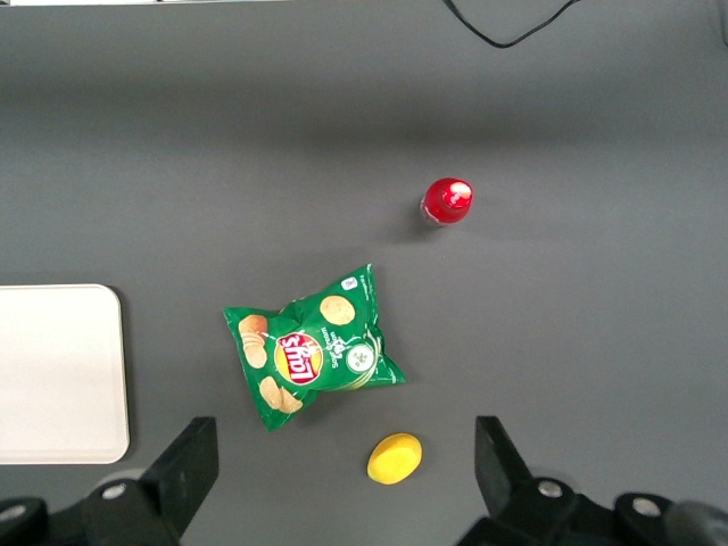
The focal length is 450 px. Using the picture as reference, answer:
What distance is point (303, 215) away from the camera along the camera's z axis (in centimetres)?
60.2

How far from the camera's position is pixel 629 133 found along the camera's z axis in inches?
23.68

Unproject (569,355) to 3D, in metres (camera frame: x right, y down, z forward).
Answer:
(0.272, 0.118, 0.621)

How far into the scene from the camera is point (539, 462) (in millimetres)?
658

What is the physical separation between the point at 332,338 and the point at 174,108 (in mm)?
362

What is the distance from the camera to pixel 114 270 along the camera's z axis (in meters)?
0.601

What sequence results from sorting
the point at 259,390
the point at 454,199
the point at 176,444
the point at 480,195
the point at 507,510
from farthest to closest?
1. the point at 480,195
2. the point at 259,390
3. the point at 454,199
4. the point at 176,444
5. the point at 507,510

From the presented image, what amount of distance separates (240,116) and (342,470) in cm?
49.8

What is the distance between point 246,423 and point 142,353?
169 mm

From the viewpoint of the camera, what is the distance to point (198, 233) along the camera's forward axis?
0.600m

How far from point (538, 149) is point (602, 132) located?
0.284ft

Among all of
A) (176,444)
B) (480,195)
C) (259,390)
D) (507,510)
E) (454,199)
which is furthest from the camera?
(480,195)

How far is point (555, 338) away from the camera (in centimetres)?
61.8

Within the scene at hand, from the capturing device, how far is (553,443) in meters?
0.634

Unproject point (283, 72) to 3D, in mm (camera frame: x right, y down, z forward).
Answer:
(-113, -256, 587)

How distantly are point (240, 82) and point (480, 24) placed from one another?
31.8cm

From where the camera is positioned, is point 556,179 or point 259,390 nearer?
point 259,390

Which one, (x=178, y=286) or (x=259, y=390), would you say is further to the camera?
(x=178, y=286)

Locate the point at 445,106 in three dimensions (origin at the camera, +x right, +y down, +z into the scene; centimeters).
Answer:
(9.7, -21.4, 59.3)

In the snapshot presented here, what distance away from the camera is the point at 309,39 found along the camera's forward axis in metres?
0.584

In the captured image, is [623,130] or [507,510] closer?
[507,510]

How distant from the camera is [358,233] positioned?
1.981ft

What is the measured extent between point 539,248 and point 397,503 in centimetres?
40.6
